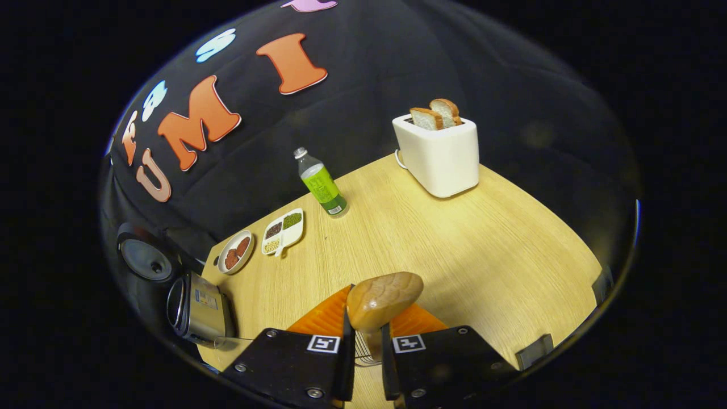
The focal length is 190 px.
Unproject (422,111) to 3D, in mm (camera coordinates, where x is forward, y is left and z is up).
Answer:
(286, -110, 206)

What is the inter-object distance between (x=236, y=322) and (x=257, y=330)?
103mm

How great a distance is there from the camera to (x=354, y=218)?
43.5cm

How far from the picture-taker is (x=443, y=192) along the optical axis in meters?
0.336

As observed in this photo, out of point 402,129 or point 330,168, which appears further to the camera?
point 330,168

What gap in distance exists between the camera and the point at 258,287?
0.371 m

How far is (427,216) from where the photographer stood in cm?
34.7

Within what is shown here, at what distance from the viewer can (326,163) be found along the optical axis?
621mm

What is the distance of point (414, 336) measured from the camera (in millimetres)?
67

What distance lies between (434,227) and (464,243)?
6.9 centimetres

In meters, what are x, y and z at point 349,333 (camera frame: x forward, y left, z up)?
(0.078, 0.008, -0.078)

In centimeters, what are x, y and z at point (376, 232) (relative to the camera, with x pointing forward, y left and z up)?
(37.1, -2.6, -5.7)

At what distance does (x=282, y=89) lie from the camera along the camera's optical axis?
41.9 centimetres

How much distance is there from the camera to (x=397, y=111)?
55.2 cm

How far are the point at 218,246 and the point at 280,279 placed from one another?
1.963 feet

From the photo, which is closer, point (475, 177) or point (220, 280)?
point (475, 177)

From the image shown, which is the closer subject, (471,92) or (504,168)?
(471,92)

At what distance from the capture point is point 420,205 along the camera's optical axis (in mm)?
380

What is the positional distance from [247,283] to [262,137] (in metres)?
0.520

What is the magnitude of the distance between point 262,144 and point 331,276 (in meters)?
0.523

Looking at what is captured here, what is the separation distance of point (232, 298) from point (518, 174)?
43.78 inches

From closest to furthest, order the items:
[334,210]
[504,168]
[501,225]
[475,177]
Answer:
[501,225]
[475,177]
[334,210]
[504,168]

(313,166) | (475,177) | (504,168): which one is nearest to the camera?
(475,177)
